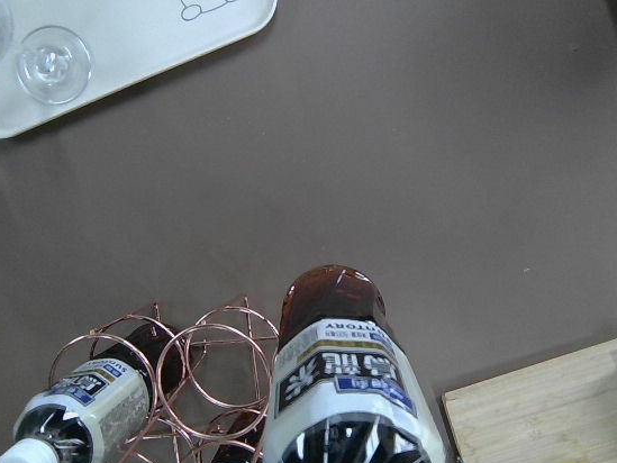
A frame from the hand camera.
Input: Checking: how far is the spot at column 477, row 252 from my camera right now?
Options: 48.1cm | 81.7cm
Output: 48.1cm
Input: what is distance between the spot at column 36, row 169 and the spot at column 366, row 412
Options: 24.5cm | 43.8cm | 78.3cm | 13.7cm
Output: 43.8cm
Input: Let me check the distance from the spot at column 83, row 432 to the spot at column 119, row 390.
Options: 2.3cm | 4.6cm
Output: 4.6cm
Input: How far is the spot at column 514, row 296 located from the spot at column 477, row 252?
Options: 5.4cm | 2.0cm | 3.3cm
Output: 5.4cm
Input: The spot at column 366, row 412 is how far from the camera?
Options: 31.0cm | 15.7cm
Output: 15.7cm
